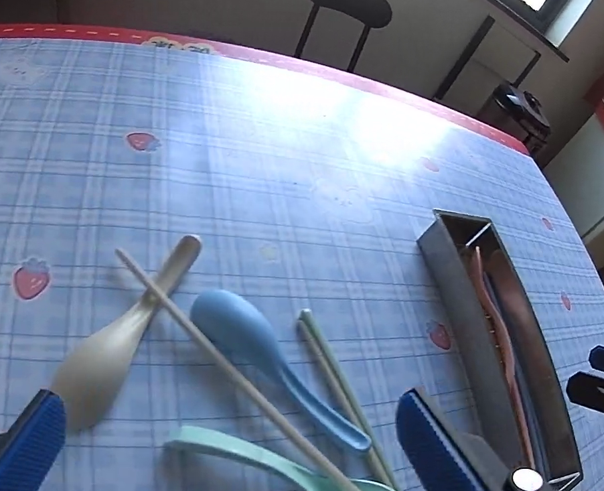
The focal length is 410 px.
> Is point (584, 233) nearer than 300 cm to the camera or not? Write 1 for yes and 0 for no.
1
> What's the depth of point (268, 19) in this frame in cm? Just the number.
115.7
> What depth does the camera see point (246, 289) at in cm? Just the number.
29.1
> What's the z-distance of point (266, 24) from the camera in cm? Just the number.
117.0
> How far is point (119, 346) from me, looking through this camera in cm? Just the number.
21.1
> Seen from the camera, which is farther off, point (123, 443) or point (581, 345)?
point (581, 345)
> How far is point (584, 233) located from point (581, 345) in cm? Just the number.
158.0
